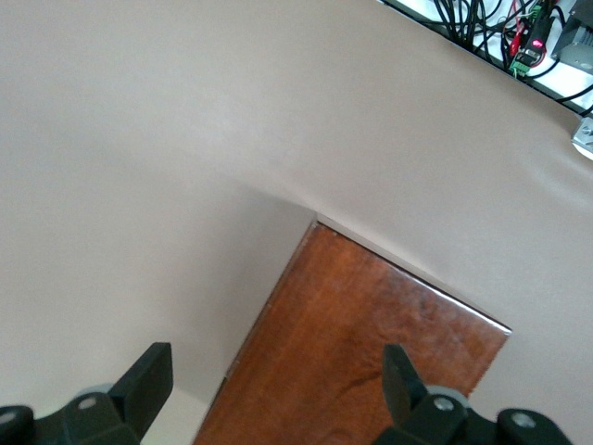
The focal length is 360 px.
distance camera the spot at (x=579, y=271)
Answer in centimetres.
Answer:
60.8cm.
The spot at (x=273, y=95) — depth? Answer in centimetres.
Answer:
Depth: 60.8cm.
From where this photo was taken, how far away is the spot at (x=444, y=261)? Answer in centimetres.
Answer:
The spot at (x=444, y=261) sits about 61.7cm away.
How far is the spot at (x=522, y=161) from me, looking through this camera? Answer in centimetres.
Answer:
59.8cm or so.
